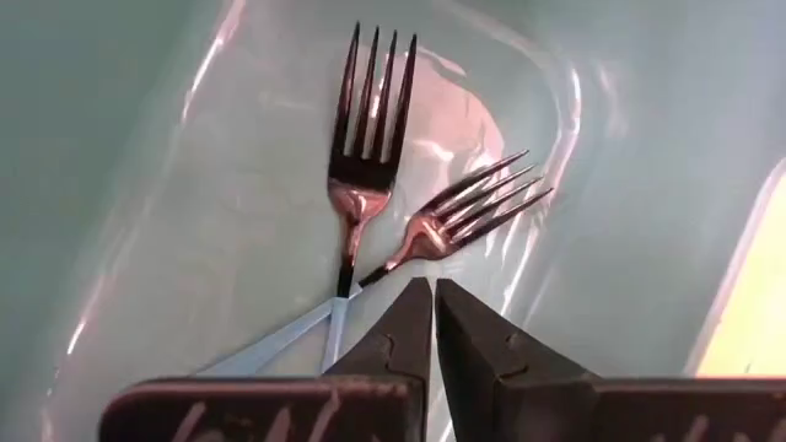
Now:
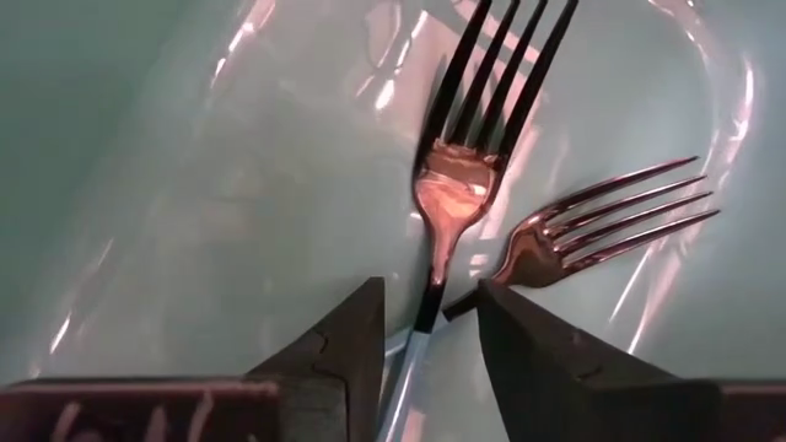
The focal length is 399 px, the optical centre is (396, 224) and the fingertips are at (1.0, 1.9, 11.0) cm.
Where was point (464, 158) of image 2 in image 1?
[364, 169]
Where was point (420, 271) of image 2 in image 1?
[337, 253]
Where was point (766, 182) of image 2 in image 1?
[601, 163]
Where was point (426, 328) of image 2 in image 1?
[344, 295]
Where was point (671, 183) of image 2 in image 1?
[516, 172]
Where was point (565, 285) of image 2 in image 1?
[456, 256]
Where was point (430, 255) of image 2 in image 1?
[344, 242]
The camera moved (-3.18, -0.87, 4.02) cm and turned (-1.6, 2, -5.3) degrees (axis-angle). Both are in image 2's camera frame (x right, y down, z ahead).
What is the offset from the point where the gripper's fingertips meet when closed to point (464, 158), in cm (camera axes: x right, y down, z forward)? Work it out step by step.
Match in image 1: (364, 169)
Lens distortion: small
With the camera's turn undone = (364, 169) rotated by (1.6, -2, 5.3) degrees = (356, 154)
Shift in x = 356 - 464 = -108 px
Pixels from centre = 356 - 396 = -40 px
Depth = (focal length * move right - pixels from centre * move ahead) / shift = (399 * (-3.18) - (-40) * 4.02) / (-108) = (-1268.82 - (-160.8)) / (-108) = -1108.02 / (-108) = 10.3 cm
Right of the camera = (x - centre x) * depth / focal length = (464 - 396) * 10.3 / 399 = 1.8 cm
Down from the camera = (y - centre y) * depth / focal length = (158 - 224) * 10.3 / 399 = -1.7 cm
From the fingertips = (right, down, depth) - fingertips = (1.8, -1.7, 10.3) - (1.0, 1.9, 11.0) = (0.8, -3.6, -0.7) cm
If I closed now, would that point be between the fingertips? no
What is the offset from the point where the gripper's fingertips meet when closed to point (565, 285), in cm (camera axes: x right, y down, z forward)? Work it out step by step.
Match in image 1: (456, 256)
Lens distortion: small
With the camera's turn undone = (456, 256) rotated by (1.6, -2, 5.3) degrees = (439, 249)
Shift in x = 439 - 565 = -126 px
Pixels from centre = 439 - 396 = 43 px
Depth = (focal length * move right - pixels from centre * move ahead) / shift = (399 * (-3.18) - 43 * 4.02) / (-126) = (-1268.82 - 172.86) / (-126) = -1441.68 / (-126) = 11.4 cm
Right of the camera = (x - centre x) * depth / focal length = (565 - 396) * 11.4 / 399 = 4.8 cm
Down from the camera = (y - centre y) * depth / focal length = (285 - 224) * 11.4 / 399 = 1.7 cm
From the fingertips = (right, down, depth) - fingertips = (4.8, 1.7, 11.4) - (1.0, 1.9, 11.0) = (3.8, -0.2, 0.4) cm
If I closed now, would that point be between the fingertips? maybe
